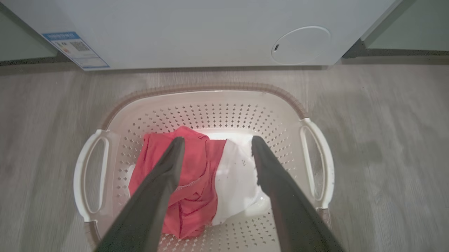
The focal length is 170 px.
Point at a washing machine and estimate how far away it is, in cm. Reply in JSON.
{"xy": [175, 28], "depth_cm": 29.8}
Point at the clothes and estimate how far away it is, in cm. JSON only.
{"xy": [189, 175], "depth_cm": 28.0}
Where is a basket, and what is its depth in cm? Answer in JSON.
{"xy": [210, 88], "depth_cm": 27.1}
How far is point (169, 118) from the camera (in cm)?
32.9
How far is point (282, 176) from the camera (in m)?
0.074
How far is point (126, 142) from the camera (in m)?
0.290
